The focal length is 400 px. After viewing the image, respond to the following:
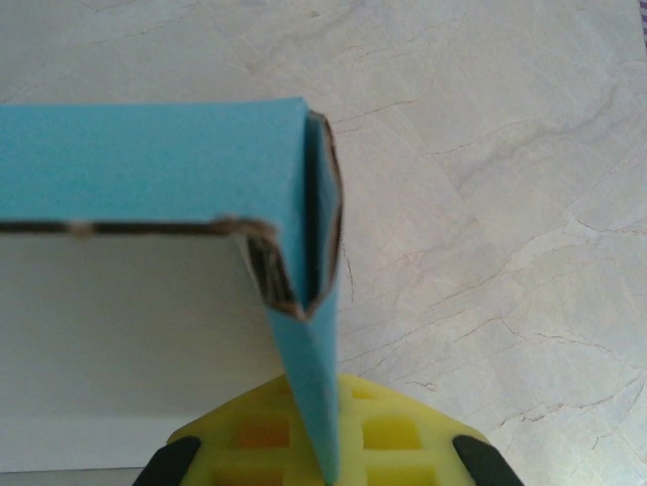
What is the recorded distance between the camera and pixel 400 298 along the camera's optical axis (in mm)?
227

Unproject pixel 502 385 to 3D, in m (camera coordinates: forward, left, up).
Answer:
(0.253, -0.118, -0.090)

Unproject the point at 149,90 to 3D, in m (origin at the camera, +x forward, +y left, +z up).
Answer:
(0.181, 0.078, 0.070)

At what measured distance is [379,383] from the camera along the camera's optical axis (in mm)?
221

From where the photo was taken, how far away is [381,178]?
8.81 inches

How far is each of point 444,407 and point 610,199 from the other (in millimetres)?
202

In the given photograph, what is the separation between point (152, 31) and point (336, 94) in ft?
0.31

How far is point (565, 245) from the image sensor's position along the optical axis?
27.6 cm

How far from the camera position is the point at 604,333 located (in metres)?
0.29

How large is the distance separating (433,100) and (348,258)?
11.0 centimetres

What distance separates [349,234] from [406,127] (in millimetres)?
73

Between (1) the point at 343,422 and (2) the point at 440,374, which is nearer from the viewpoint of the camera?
(1) the point at 343,422

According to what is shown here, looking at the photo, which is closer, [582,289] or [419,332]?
[419,332]

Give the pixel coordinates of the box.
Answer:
[152, 162]

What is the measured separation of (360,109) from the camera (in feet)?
0.72

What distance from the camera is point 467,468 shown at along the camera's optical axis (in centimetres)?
5.5

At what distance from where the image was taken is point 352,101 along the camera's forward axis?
0.716 ft

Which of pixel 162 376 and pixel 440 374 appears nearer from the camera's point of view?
pixel 162 376
